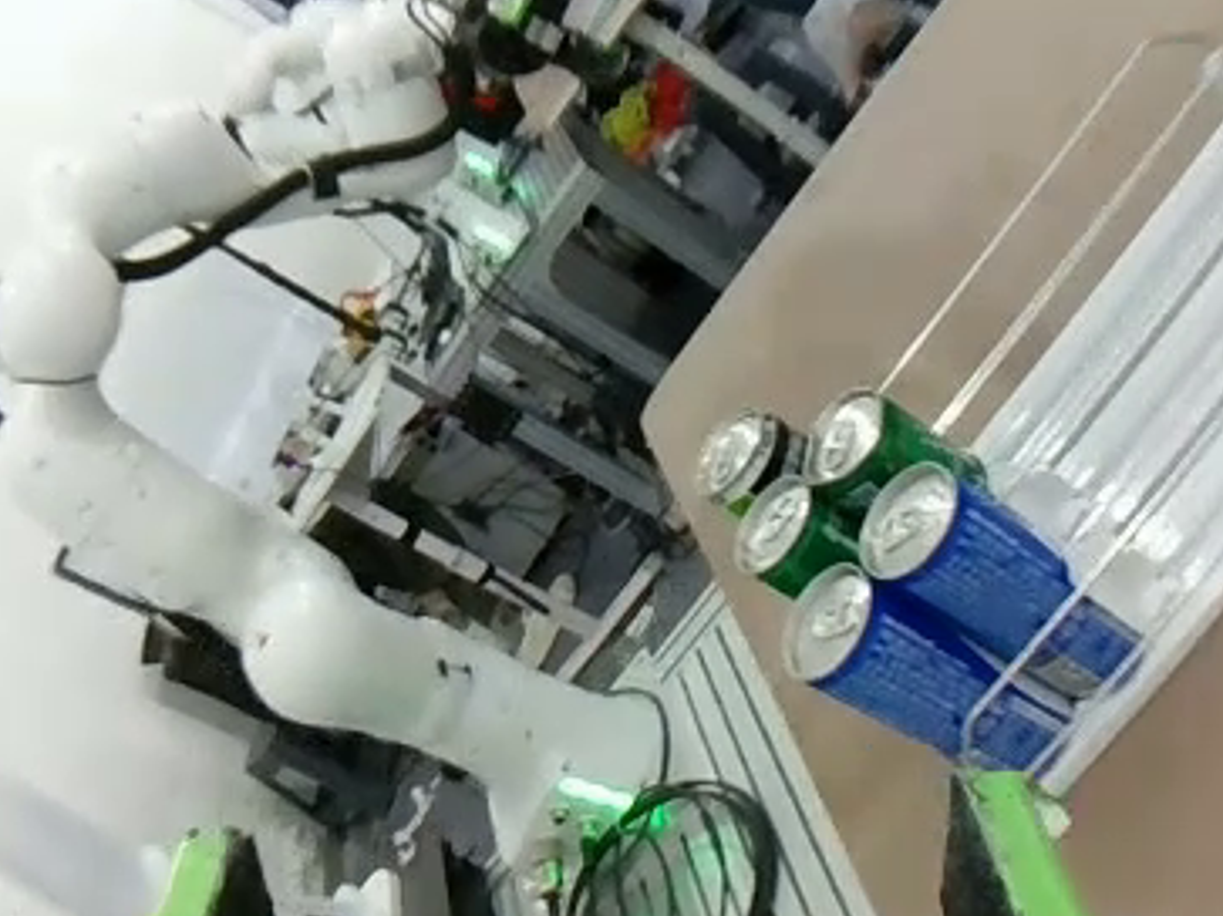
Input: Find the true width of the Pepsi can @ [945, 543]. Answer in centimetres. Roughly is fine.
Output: 5
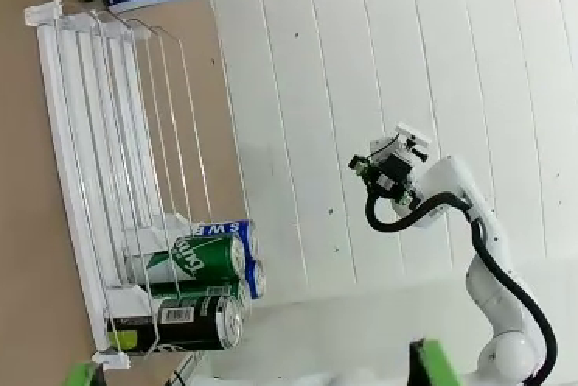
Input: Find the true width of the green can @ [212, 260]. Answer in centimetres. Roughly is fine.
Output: 5
